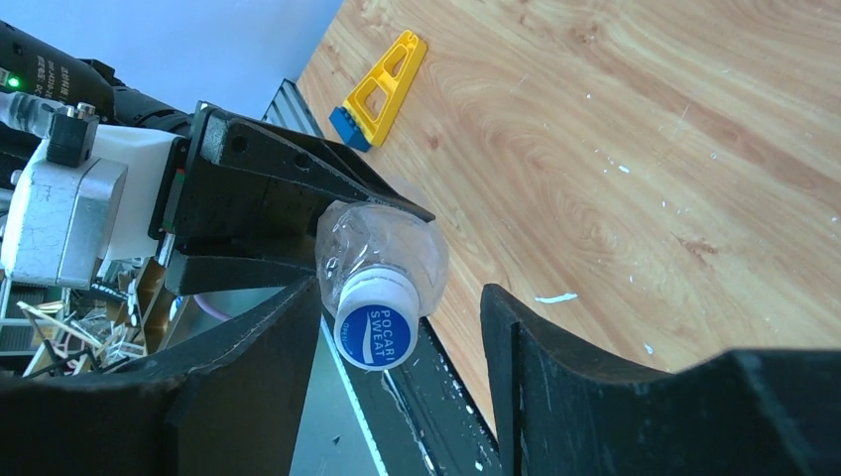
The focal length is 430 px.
Operator: How far must I push the gripper forward so the fingertips line up with the bottle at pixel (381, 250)?
Robot: 1.4 in
Operator: Fingertips to the white cap: how far?
Robot: 0.8 in
Operator: What left-right shift would put the TCP in line with the bottle?
Robot: 0.4 in left
